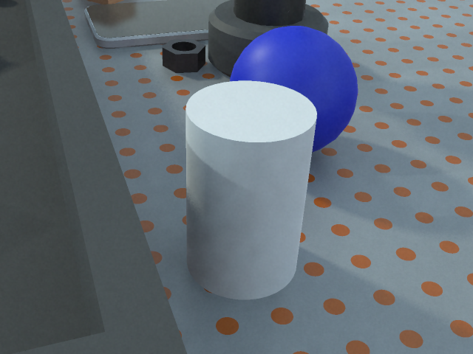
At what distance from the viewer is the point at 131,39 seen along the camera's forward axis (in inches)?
16.72

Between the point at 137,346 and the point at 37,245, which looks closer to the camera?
the point at 137,346

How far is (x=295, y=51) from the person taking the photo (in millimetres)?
275

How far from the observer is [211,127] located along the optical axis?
0.194 meters

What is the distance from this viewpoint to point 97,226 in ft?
0.469

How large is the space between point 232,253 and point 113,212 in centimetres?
7.5

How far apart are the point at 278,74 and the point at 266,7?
11.4 cm

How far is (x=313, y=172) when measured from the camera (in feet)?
0.995

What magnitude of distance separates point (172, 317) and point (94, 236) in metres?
0.032

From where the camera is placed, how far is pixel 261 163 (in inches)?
7.58

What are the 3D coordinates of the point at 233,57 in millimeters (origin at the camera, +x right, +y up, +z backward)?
(-2, 77, -379)

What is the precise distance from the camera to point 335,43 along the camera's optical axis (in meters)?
0.289

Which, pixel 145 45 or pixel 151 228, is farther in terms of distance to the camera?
pixel 145 45

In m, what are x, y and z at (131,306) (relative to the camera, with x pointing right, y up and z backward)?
(-0.022, -0.027, -0.122)

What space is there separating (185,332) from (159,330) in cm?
9.9

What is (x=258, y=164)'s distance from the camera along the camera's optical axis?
0.632 feet
